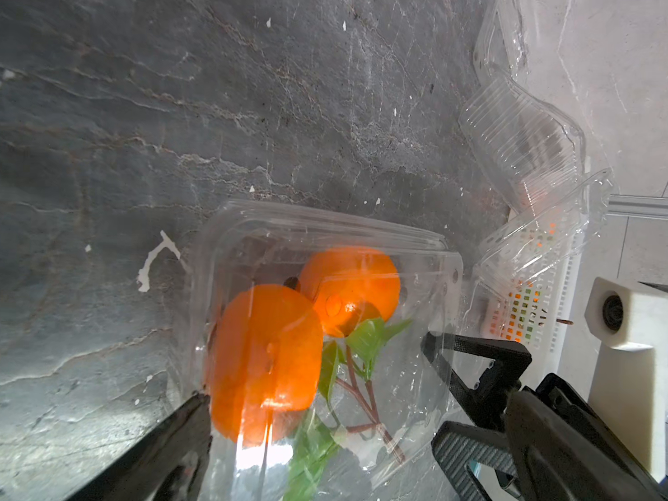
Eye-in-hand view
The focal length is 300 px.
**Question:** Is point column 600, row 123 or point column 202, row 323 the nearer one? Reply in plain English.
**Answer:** Between point column 600, row 123 and point column 202, row 323, the one that comes first in depth is point column 202, row 323.

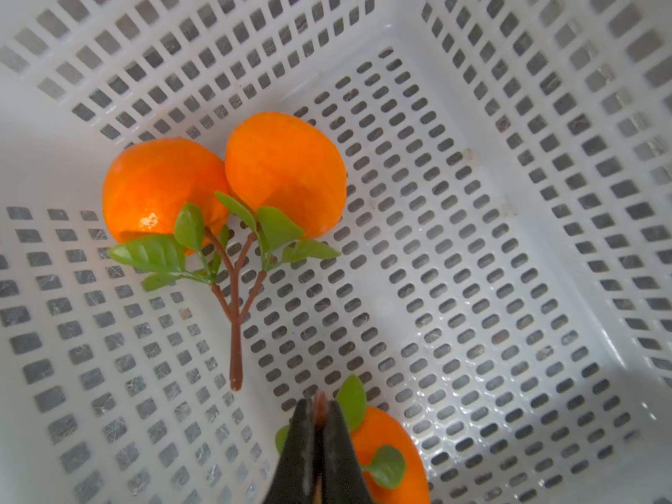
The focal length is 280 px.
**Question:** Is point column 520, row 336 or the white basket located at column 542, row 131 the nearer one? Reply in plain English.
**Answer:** Between point column 520, row 336 and the white basket located at column 542, row 131, the one that comes first in depth is the white basket located at column 542, row 131.

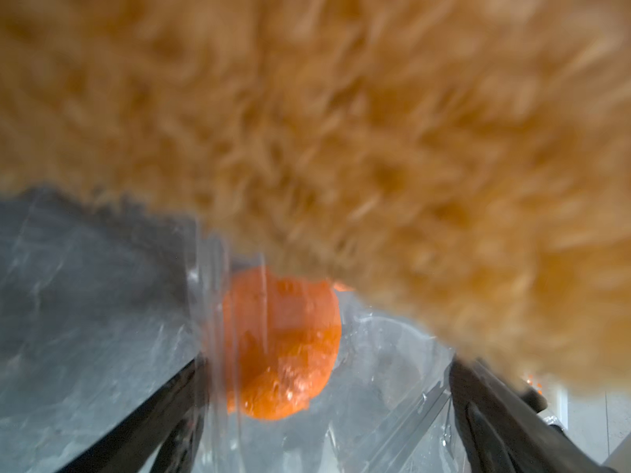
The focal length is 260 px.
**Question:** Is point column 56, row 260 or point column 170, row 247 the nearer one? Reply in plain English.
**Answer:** Between point column 56, row 260 and point column 170, row 247, the one that comes first in depth is point column 56, row 260.

